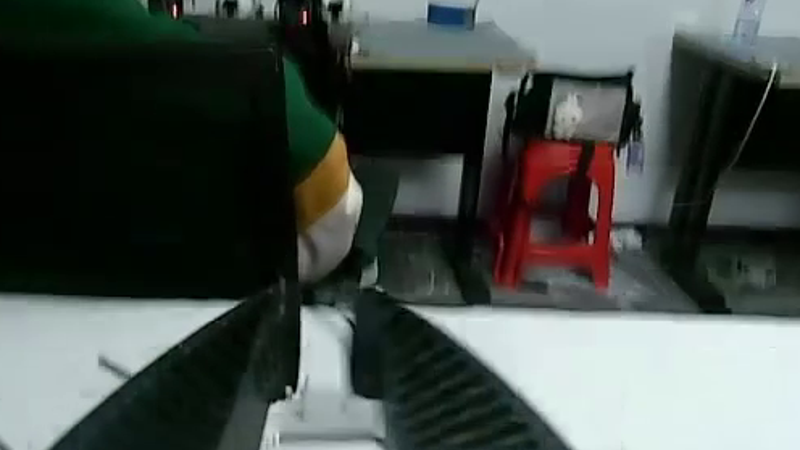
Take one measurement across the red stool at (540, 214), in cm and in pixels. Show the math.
Actual size ≈ 26.7 cm
Edges: (502, 212), (610, 218)
Size in pixels = √((610 - 502)² + (218 - 212)²) = 108 px
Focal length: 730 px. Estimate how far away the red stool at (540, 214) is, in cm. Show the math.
Depth = focal length · actual size / size in pixels = 730 · 26.7 / 108 = 180.5 cm
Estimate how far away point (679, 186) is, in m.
2.10
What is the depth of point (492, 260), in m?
2.00
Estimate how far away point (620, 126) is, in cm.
176.9
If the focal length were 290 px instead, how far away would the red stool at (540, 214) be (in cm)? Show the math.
Depth = focal length · actual size / size in pixels = 290 · 26.7 / 108 = 71.7 cm
